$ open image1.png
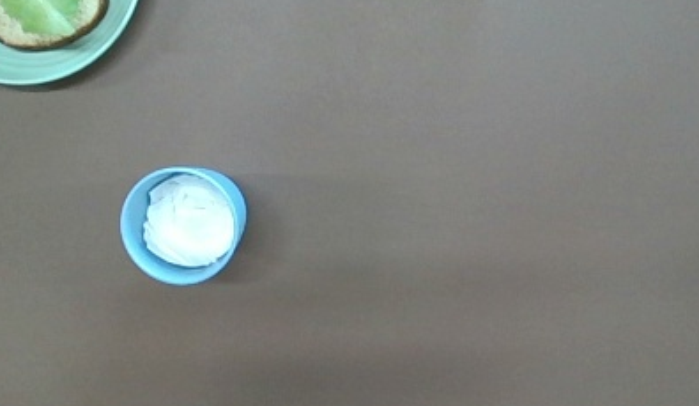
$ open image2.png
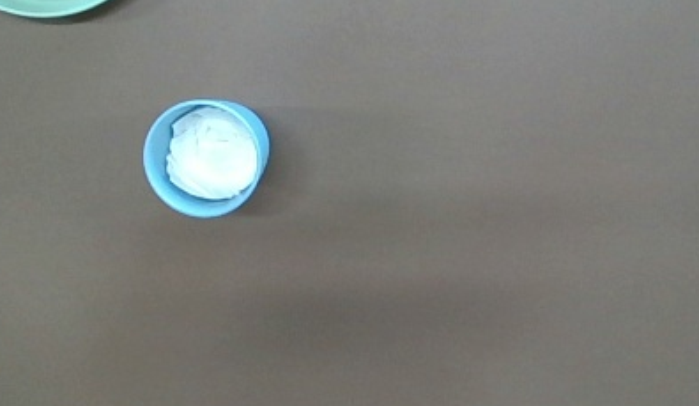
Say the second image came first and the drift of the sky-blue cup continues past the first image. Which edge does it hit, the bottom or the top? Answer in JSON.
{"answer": "the bottom"}
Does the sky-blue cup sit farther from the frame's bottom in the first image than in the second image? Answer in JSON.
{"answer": "no"}
